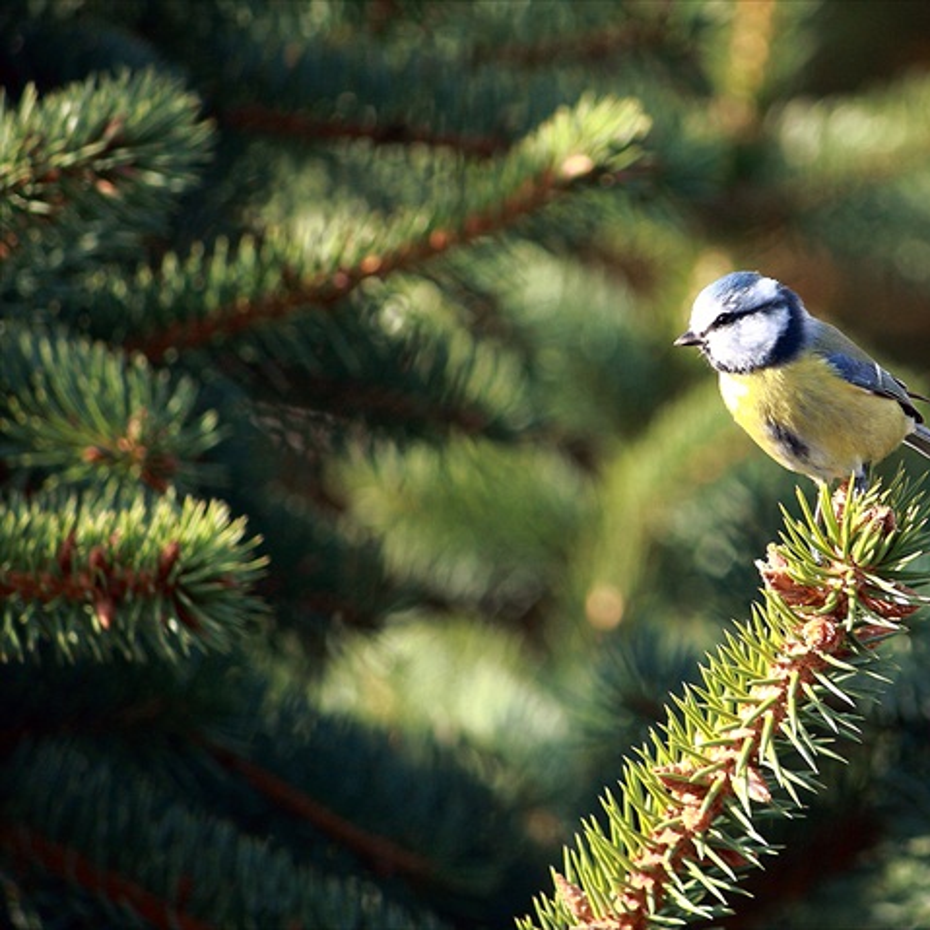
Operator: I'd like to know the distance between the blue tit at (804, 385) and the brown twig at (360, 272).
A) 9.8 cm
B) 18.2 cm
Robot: B) 18.2 cm
